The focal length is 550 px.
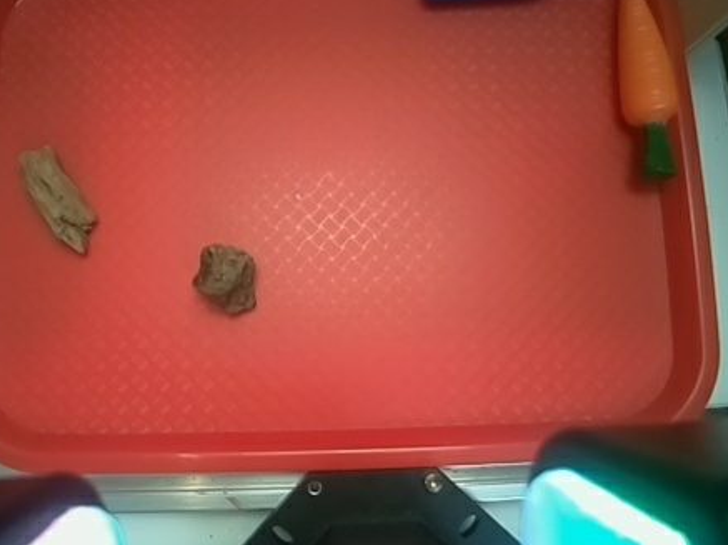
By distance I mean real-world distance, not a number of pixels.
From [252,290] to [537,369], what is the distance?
158mm

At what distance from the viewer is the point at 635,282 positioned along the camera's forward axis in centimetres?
30.9

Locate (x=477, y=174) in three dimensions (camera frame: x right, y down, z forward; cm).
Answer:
(6.3, -5.4, 31.2)

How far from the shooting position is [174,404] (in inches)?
10.96

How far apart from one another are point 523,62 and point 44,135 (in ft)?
0.90

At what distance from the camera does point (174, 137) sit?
0.30 m

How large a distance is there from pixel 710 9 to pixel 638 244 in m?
0.13

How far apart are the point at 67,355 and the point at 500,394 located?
23.2cm

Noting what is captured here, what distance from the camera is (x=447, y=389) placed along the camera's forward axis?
0.957 ft

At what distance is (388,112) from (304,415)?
173 mm

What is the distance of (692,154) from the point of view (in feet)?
1.02

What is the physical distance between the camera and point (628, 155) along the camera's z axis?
32.1 centimetres

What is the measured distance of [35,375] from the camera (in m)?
0.28

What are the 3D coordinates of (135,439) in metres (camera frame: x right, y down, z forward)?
(-0.117, 0.085, 0.270)

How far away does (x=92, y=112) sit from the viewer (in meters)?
0.30

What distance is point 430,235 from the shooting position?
0.998 ft

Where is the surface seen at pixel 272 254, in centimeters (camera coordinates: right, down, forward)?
(-4.9, -1.0, 29.6)

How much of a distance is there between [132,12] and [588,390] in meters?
0.33
